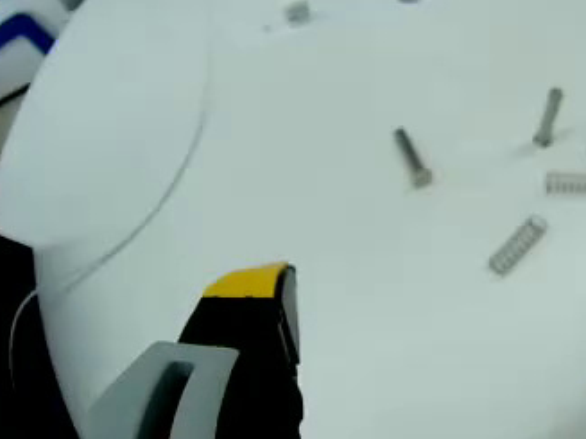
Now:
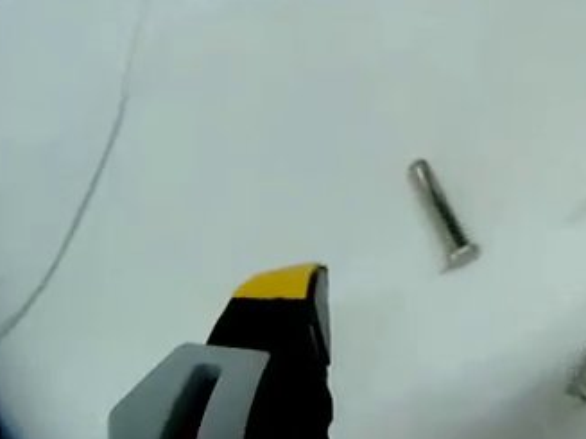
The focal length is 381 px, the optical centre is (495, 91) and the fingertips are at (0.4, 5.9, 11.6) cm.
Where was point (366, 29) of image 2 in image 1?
[370, 55]
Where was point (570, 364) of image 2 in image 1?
[491, 252]
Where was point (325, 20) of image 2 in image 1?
[340, 52]
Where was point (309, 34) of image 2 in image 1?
[329, 62]
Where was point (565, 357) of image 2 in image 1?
[488, 248]
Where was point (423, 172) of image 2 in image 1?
[400, 134]
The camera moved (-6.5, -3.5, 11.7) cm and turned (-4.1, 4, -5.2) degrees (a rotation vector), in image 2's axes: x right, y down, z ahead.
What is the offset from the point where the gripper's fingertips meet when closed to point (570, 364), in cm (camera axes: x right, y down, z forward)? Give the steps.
Same point in image 1: (491, 252)
Lens distortion: too large to triangulate
Estimated depth: about 14.1 cm
Right of the camera: about 3.5 cm
Down from the camera: about 12.7 cm
Offset = (right, down, depth) - fingertips = (3.5, 12.7, 14.1) - (0.4, 5.9, 11.6) = (3.1, 6.8, 2.5) cm
Between the fingers? no
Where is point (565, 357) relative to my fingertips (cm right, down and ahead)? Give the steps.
Same point in image 1: (488, 248)
Lens distortion: too large to triangulate
Estimated depth: about 14.3 cm
Right of the camera: about 3.2 cm
Down from the camera: about 12.3 cm
Offset = (right, down, depth) - fingertips = (3.2, 12.3, 14.3) - (0.4, 5.9, 11.6) = (2.8, 6.4, 2.7) cm
Between the fingers? no
